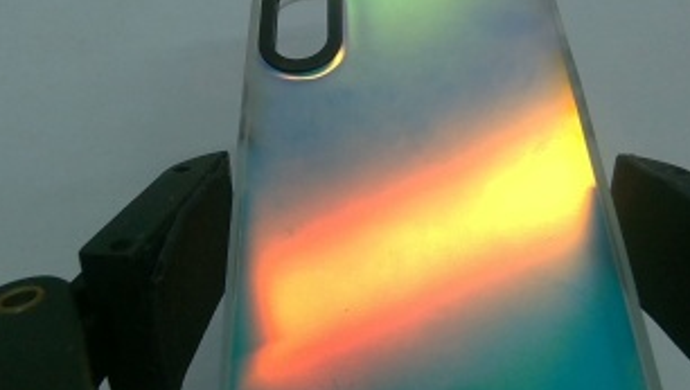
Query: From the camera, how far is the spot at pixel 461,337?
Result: About 3.0 in from the camera.
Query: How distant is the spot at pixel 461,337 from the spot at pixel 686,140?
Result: Just about 6.4 in.
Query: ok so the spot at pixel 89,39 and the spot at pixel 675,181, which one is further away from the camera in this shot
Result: The more distant is the spot at pixel 89,39.
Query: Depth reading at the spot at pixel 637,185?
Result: About 3.5 in.
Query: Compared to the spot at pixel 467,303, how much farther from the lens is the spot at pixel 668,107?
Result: by 4.5 in
